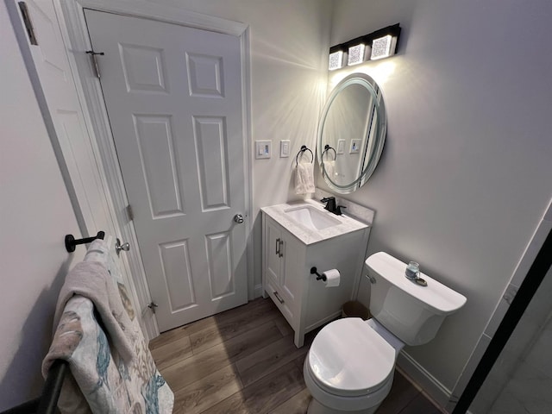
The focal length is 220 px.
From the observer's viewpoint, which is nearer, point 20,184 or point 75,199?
point 20,184

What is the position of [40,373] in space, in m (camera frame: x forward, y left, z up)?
(0.47, 0.50, -0.35)

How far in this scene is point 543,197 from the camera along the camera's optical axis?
2.72 feet

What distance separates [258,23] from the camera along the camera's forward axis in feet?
4.38

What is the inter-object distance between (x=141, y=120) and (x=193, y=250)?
0.87 metres

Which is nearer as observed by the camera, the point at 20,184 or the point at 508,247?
the point at 20,184

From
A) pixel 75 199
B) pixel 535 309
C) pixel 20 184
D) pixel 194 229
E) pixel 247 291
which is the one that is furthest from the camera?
pixel 247 291

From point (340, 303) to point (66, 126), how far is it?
180 cm

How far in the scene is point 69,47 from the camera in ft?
3.12

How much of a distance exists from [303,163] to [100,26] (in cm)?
137

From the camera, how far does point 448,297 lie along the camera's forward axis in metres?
1.05

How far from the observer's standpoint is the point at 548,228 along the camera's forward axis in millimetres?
822

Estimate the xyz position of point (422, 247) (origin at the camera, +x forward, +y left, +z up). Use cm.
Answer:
(124, -82, -22)

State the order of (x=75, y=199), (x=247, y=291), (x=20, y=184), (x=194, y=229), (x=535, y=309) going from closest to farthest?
(x=20, y=184)
(x=535, y=309)
(x=75, y=199)
(x=194, y=229)
(x=247, y=291)

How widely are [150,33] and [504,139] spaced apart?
167 cm

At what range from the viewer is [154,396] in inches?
30.7

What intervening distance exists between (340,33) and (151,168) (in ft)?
4.99

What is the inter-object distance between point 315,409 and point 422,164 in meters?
1.36

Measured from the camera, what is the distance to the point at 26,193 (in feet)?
1.65

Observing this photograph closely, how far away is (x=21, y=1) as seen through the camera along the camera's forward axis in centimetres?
55

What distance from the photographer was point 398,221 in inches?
52.8

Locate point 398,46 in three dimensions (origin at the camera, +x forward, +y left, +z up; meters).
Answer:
(1.19, -0.65, 0.86)

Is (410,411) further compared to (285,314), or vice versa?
(285,314)
